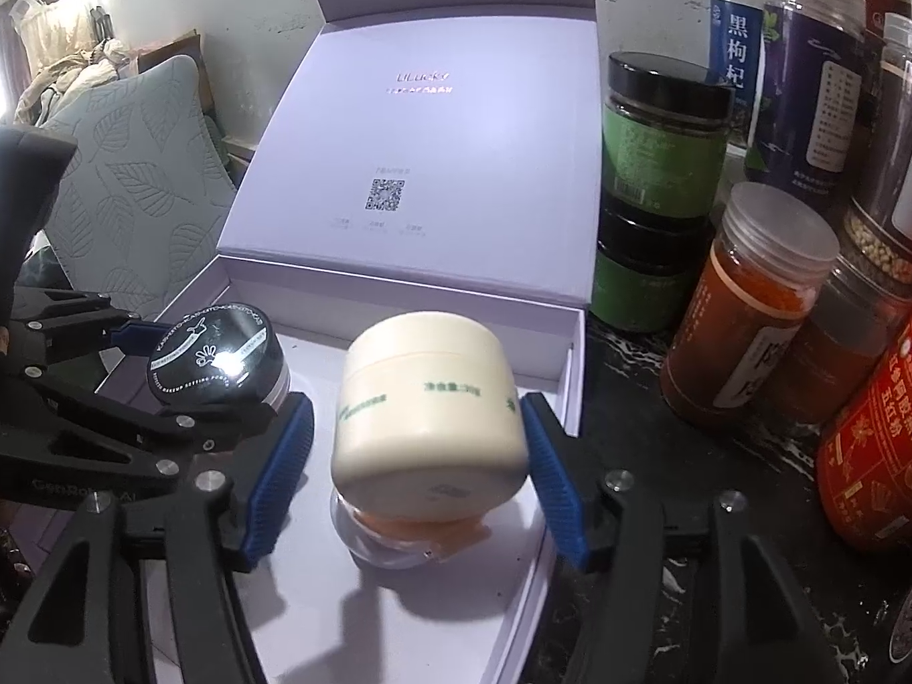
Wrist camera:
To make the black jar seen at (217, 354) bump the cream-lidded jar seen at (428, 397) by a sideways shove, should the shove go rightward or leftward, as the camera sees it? rightward
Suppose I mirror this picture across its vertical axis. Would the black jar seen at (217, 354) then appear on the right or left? right
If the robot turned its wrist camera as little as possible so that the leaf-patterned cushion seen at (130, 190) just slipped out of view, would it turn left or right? right
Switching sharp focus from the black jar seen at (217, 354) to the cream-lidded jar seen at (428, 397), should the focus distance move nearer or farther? nearer
